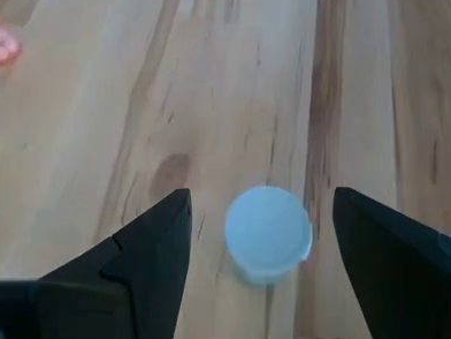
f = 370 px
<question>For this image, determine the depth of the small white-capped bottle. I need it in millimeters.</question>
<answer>Close to 113 mm.</answer>
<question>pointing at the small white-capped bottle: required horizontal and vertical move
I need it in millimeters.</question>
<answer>That's 0 mm to the left and 11 mm down.</answer>
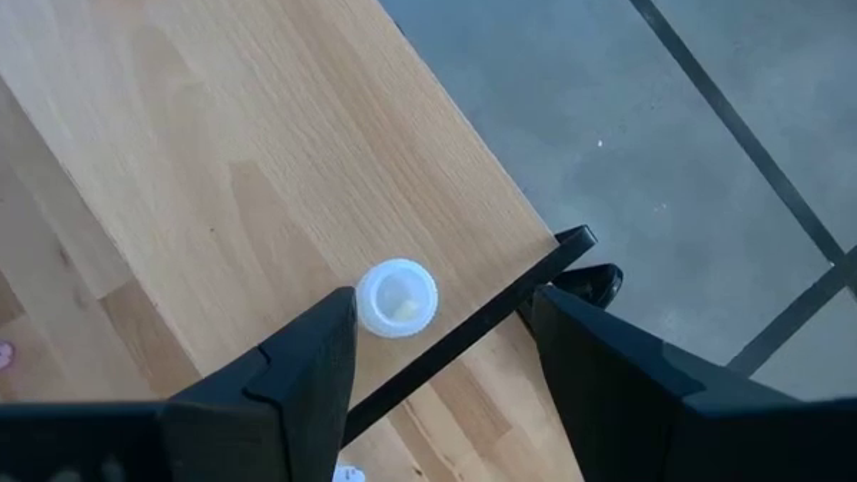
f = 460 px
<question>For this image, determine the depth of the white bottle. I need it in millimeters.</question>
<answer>Close to 182 mm.</answer>
